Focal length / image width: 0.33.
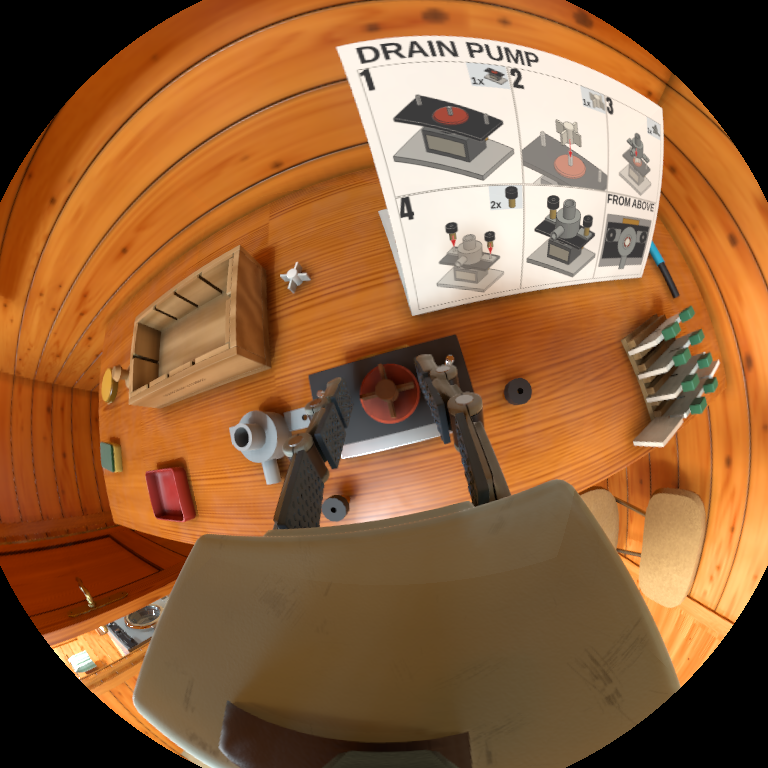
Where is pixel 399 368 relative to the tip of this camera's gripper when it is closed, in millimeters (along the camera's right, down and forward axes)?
(14, -20, 45)

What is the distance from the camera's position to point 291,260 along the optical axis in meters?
0.34

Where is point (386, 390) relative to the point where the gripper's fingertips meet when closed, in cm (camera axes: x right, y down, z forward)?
(0.3, -0.2, 2.1)

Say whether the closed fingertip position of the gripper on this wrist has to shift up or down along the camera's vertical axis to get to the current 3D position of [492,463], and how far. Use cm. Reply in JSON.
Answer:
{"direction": "down", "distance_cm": 2.1}

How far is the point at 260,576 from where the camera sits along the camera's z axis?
0.119 feet

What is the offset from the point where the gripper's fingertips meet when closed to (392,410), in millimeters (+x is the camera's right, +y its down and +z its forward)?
(7, 13, 22)

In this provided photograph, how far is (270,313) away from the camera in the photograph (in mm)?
330

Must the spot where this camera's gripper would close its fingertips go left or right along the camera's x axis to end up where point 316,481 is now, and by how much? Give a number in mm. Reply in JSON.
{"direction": "left", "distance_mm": 30}

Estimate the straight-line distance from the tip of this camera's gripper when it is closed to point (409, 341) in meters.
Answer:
0.14

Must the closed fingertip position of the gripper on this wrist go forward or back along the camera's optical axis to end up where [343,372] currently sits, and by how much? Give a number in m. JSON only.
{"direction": "forward", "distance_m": 0.056}

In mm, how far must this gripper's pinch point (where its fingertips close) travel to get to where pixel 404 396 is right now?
44

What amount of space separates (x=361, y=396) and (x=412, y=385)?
0.04m

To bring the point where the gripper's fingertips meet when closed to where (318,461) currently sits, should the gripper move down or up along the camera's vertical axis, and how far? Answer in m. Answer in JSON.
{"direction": "down", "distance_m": 0.032}

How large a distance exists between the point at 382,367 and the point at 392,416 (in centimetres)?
3.9

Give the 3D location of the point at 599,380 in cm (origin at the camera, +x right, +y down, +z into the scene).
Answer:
(28.0, -0.5, 25.0)

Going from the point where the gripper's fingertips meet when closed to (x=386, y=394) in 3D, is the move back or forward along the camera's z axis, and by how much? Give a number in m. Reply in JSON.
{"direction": "forward", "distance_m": 0.021}

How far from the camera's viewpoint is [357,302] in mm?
311

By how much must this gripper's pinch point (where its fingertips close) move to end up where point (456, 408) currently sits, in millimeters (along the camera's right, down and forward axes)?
(32, 4, -65)

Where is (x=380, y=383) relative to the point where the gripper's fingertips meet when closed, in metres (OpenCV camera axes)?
(-0.002, -0.007, 0.023)
